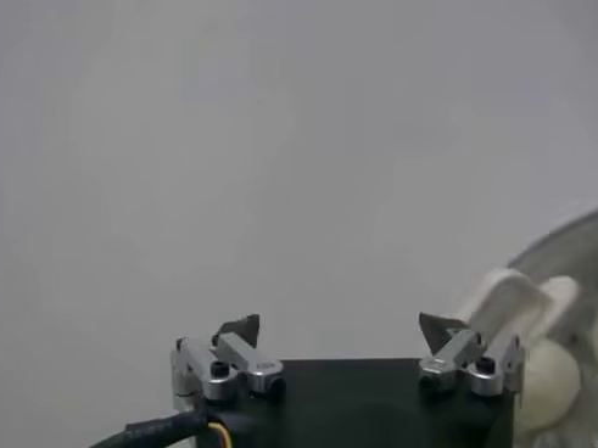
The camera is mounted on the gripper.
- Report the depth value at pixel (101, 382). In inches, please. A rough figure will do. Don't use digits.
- Twenty-four inches
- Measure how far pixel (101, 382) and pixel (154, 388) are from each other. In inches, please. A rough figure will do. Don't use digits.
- Three inches
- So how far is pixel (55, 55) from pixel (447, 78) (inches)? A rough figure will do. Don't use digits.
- Twenty-three inches
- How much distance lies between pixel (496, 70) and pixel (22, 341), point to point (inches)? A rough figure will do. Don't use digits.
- Thirty-two inches
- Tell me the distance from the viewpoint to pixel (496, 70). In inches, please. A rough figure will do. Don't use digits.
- Twenty-three inches
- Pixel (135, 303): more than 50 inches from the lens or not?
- Nope
